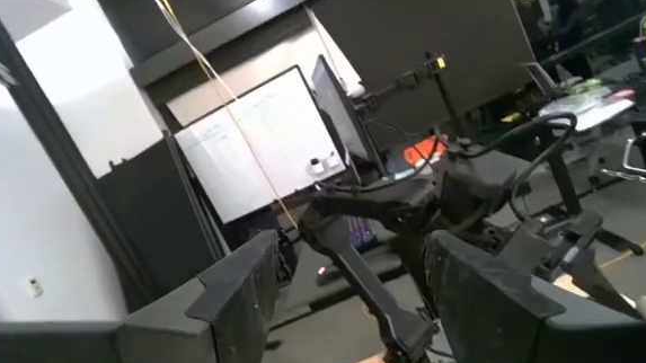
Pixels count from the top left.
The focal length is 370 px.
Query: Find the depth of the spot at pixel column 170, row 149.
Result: Looks like 2826 mm.
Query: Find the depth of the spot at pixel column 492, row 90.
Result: Looks like 3240 mm.
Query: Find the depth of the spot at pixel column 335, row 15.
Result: Looks like 3272 mm.
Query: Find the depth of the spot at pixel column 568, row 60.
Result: Looks like 3119 mm.
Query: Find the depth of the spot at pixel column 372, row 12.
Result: Looks like 3239 mm.
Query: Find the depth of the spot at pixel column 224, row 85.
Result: Looks like 3330 mm.
